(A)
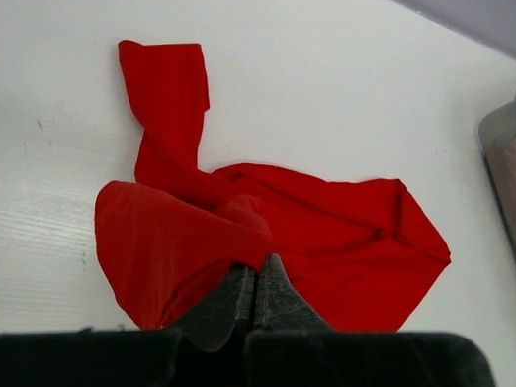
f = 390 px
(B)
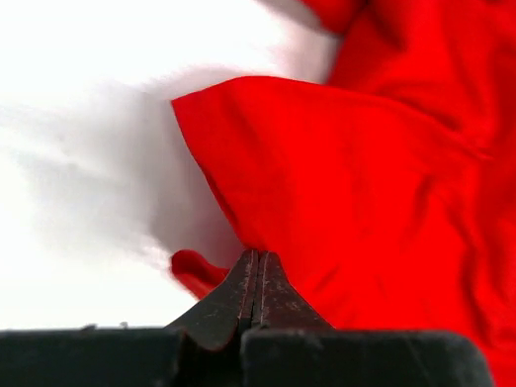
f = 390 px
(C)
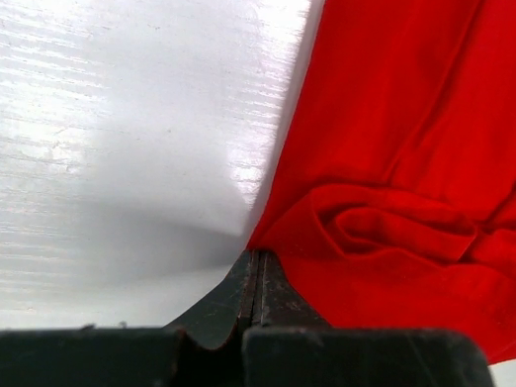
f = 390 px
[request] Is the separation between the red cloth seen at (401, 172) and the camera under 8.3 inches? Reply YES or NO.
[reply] YES
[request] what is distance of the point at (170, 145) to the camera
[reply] approx. 5.0 inches
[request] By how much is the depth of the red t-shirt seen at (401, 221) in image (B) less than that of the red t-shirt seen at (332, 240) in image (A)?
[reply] 7.4 inches
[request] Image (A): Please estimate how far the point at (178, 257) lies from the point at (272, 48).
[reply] approx. 14.9 inches
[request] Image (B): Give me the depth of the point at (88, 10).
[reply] approx. 6.7 inches
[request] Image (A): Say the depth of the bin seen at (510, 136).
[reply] approx. 20.2 inches
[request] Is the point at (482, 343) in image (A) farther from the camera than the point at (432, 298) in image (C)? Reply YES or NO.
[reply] YES
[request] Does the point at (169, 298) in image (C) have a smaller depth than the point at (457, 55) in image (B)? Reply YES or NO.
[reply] YES
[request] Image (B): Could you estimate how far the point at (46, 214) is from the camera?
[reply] approx. 7.2 inches
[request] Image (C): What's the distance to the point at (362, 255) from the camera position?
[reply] approx. 6.0 inches
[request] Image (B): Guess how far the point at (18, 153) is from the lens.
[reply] approx. 6.8 inches
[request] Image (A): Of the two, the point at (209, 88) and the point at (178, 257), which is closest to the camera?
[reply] the point at (178, 257)
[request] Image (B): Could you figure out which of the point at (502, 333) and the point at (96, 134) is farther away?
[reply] the point at (502, 333)
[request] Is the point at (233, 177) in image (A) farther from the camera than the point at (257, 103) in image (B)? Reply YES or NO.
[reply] YES
